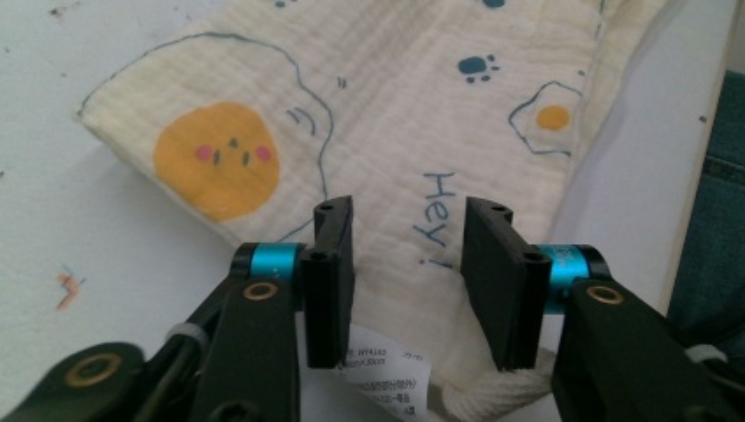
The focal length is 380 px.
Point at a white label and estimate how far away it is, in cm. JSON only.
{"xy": [382, 370], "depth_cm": 8.2}
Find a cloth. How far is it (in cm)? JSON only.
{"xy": [396, 106], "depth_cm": 13.9}
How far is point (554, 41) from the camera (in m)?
0.159
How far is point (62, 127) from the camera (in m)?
0.139
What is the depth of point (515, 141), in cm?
13.2
